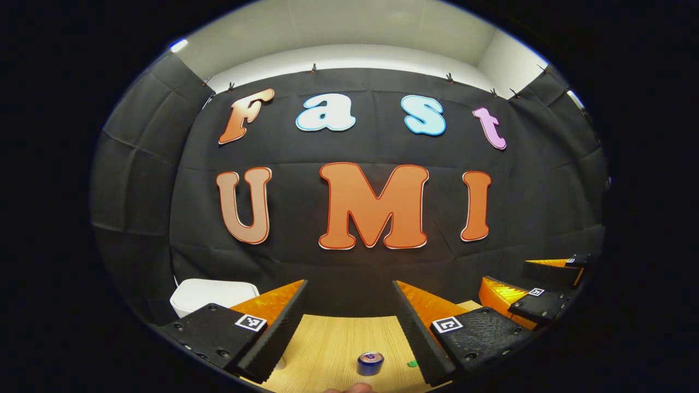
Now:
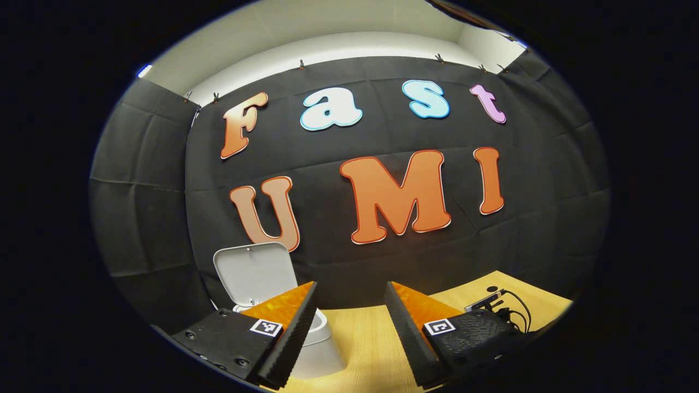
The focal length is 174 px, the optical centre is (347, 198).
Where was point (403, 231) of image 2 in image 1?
[373, 243]
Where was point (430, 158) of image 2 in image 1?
[414, 173]
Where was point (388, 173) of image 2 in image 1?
[367, 182]
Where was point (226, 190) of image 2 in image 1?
[215, 173]
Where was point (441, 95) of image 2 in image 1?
[440, 113]
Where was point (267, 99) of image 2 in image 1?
[273, 96]
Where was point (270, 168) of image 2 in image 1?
[257, 160]
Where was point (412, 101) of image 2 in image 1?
[407, 116]
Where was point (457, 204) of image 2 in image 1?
[436, 226]
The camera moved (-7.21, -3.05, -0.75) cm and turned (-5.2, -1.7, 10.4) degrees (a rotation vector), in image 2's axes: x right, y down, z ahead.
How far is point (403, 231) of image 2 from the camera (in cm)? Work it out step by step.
Same point in image 1: (373, 243)
Lens distortion: too large to triangulate
Depth ≈ 59.3 cm
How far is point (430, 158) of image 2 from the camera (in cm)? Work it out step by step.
Same point in image 1: (414, 173)
Lens distortion: too large to triangulate
Depth ≈ 56.9 cm
